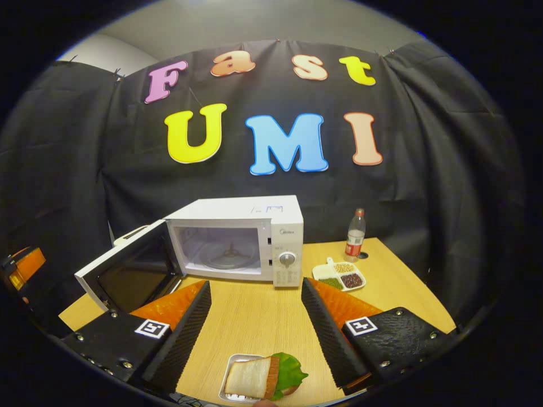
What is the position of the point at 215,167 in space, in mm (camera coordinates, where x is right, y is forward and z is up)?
(-256, 798, 191)

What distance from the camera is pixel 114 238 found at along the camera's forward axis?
32.16 inches

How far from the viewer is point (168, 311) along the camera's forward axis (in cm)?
8.2

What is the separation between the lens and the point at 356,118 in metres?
0.74

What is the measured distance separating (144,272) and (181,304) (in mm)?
411

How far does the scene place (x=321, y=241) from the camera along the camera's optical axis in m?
0.87

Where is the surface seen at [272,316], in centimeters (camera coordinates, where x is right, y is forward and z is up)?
(1.0, 38.7, -33.1)

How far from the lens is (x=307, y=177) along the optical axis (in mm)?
815

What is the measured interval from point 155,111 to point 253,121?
55.9 cm

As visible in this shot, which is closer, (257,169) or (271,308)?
(271,308)

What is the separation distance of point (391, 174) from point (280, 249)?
2.431 feet

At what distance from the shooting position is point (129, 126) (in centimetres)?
72.5

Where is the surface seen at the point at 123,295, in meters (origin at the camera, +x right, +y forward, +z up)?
(-0.332, 0.256, -0.242)

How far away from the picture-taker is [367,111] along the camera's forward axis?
0.73 metres

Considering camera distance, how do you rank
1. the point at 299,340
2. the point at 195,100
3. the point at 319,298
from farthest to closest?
1. the point at 195,100
2. the point at 299,340
3. the point at 319,298

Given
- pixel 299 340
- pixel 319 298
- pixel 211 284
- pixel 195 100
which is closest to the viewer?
pixel 319 298

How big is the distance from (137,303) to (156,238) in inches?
8.94

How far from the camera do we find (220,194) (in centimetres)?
82.8

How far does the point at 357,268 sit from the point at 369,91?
992 millimetres

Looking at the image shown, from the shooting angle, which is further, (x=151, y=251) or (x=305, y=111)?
(x=305, y=111)

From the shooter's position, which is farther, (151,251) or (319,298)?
(151,251)

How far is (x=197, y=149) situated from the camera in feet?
2.52

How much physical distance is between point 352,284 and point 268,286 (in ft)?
0.88
